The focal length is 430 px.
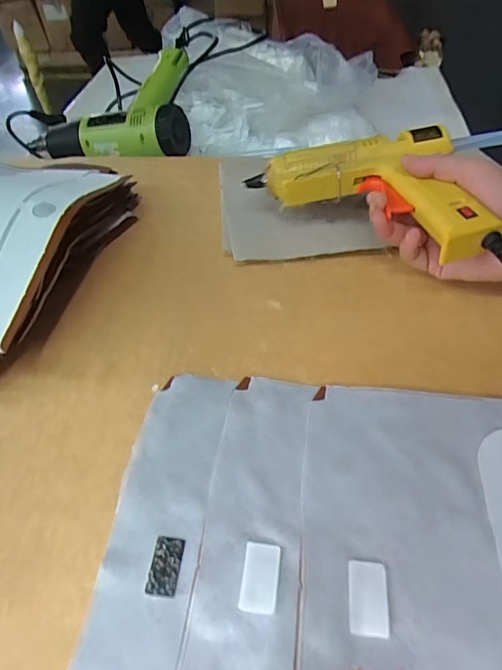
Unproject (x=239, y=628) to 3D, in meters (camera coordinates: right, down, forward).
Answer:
(-0.006, 0.149, 0.218)

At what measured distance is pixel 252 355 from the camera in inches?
13.17

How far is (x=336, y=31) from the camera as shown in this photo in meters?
0.940

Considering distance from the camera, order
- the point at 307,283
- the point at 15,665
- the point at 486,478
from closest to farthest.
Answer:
the point at 15,665 → the point at 486,478 → the point at 307,283

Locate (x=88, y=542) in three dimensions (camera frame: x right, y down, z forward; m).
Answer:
(-0.093, 0.119, 0.246)

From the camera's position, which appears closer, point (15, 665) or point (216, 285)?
point (15, 665)

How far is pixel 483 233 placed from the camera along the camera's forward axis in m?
0.301

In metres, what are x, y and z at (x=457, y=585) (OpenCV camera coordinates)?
(0.105, 0.128, 0.220)

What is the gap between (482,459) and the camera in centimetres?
26.3

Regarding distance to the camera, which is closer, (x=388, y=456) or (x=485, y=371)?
(x=388, y=456)

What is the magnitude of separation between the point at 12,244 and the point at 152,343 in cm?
12.6

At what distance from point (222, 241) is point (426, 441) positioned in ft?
0.855

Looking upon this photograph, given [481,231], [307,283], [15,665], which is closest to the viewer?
[15,665]

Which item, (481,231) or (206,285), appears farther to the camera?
(206,285)

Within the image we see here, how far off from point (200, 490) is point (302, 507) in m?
0.062

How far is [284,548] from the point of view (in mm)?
239

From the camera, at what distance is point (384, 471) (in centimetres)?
26.0

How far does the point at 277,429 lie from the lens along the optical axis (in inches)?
11.33

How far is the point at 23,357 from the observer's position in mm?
350

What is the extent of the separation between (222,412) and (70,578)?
0.420ft

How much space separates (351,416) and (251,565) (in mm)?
112

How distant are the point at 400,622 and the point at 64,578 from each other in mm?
176

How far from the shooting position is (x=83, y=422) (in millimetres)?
302
